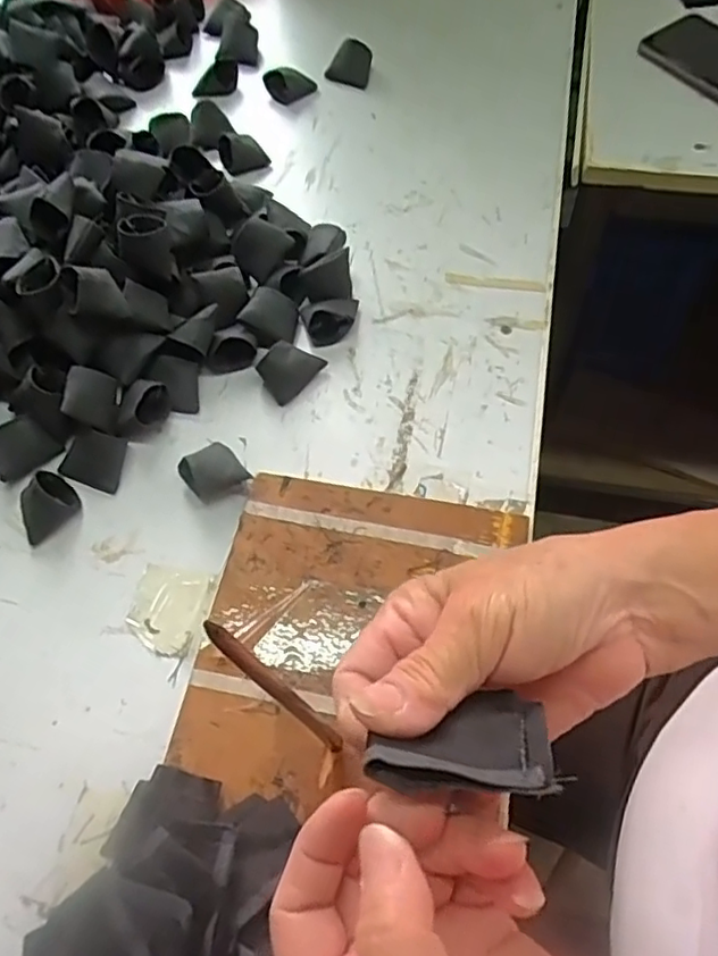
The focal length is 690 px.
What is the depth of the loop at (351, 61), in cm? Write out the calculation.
Edge pixels: (356, 39), (344, 85)
True size ≈ 4.4 cm
Size in pixels = √((356 - 344)² + (85 - 39)²) = 48 px
Depth = focal length × true size / size in pixels = 690 × 4.4 / 48 = 63.3 cm
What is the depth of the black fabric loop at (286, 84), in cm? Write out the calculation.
Edge pixels: (271, 98), (310, 78)
True size ≈ 4.0 cm
Size in pixels = √((310 - 271)² + (98 - 78)²) = 44 px
Depth = focal length × true size / size in pixels = 690 × 4.0 / 44 = 62.7 cm
